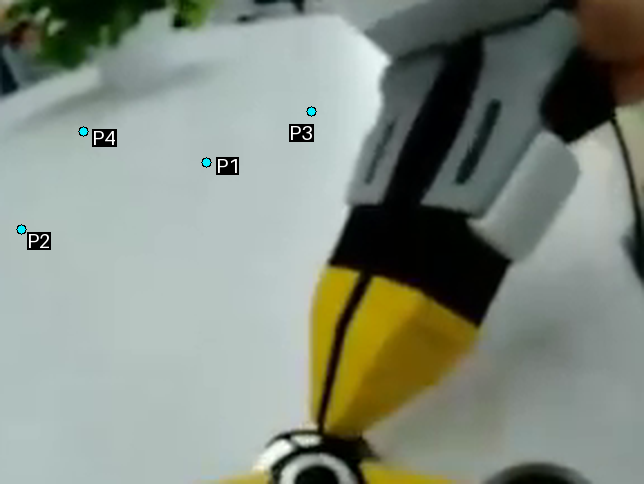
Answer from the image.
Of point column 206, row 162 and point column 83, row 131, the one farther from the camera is point column 83, row 131.
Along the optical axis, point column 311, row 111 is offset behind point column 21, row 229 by 18 cm.
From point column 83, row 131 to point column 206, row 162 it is 27 cm.
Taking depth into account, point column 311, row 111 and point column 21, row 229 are 32 cm apart.
